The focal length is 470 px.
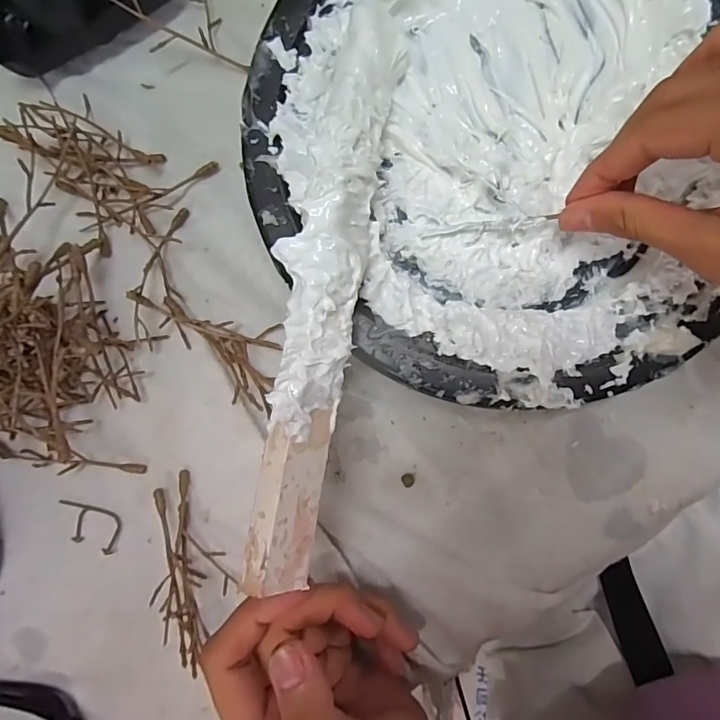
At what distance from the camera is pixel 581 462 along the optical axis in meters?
0.253

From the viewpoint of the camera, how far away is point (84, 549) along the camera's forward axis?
0.292 metres

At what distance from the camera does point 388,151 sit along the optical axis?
237 millimetres

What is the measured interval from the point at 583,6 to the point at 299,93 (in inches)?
6.24

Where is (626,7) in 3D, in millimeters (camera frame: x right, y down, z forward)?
(136, -180, 211)

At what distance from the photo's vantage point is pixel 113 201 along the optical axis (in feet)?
0.915

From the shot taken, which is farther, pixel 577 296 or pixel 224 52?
pixel 224 52

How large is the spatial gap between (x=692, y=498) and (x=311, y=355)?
0.713 feet

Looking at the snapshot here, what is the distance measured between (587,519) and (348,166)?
0.222 m

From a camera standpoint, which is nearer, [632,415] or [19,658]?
[632,415]

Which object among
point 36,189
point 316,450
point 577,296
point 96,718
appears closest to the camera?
point 316,450

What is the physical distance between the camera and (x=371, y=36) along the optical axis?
0.682ft

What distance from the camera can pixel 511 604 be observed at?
0.257m

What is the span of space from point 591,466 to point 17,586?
327 millimetres

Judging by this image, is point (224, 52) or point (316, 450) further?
point (224, 52)

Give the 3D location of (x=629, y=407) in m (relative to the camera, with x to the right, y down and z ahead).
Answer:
(0.151, 0.026, 0.252)

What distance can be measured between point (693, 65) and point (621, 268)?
0.093m

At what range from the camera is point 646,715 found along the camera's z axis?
0.836 feet

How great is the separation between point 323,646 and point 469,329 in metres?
0.175

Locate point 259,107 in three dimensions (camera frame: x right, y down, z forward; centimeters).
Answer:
(-5.0, -12.8, 23.3)

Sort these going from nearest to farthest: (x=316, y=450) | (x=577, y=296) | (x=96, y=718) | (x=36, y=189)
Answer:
(x=316, y=450) → (x=577, y=296) → (x=36, y=189) → (x=96, y=718)

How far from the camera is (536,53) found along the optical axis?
22.6cm

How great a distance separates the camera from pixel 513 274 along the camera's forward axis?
23.1cm
